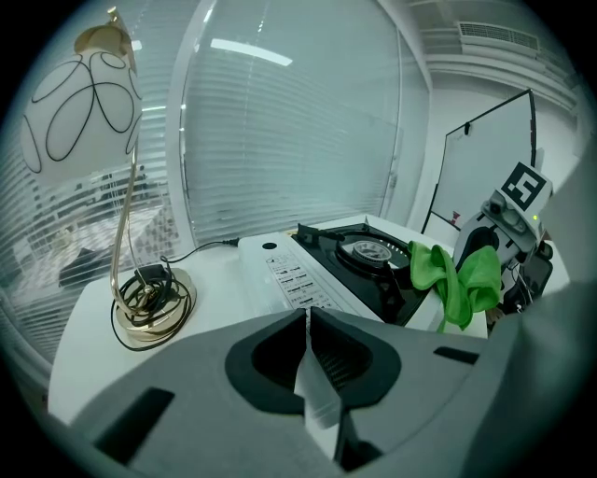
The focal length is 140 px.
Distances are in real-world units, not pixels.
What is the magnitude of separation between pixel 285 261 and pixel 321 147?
0.456 m

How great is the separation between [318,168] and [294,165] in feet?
0.340

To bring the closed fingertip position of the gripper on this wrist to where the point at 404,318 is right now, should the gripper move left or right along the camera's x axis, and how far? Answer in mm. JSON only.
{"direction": "right", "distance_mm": 92}

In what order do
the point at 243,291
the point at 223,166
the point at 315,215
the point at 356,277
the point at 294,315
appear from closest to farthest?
the point at 294,315
the point at 356,277
the point at 243,291
the point at 223,166
the point at 315,215

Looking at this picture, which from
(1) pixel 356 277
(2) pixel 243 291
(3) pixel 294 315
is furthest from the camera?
(2) pixel 243 291

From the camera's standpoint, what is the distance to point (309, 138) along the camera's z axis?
41.1 cm

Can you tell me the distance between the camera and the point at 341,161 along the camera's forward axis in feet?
1.738

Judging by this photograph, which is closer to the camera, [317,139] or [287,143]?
[287,143]

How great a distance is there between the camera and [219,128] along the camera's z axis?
264 millimetres

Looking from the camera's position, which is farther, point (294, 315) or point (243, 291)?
point (243, 291)

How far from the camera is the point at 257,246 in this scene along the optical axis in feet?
0.710

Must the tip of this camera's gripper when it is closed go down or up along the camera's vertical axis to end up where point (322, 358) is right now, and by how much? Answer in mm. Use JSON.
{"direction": "down", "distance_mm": 35}

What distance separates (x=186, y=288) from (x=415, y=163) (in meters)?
1.676

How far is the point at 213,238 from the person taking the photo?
0.369 metres

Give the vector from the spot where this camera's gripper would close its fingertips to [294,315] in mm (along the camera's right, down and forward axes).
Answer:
(-14, 2, -14)

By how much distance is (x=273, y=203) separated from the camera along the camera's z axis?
44.2cm

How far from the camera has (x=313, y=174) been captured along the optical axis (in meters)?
0.482

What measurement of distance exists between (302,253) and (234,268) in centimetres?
17.1

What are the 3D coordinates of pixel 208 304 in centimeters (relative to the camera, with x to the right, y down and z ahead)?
(-15.4, 10.8, 19.4)

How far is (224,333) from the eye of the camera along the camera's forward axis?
61 millimetres

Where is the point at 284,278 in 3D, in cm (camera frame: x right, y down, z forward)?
(-2.1, 4.5, 15.3)

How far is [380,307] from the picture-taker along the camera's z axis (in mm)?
123

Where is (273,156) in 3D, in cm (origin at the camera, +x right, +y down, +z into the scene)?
(-8.5, -24.4, 37.7)

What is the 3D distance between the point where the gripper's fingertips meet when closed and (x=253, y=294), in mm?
68

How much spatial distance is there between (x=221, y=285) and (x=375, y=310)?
0.252m

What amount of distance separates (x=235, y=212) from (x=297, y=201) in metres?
0.213

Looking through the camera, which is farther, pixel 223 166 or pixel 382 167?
pixel 382 167
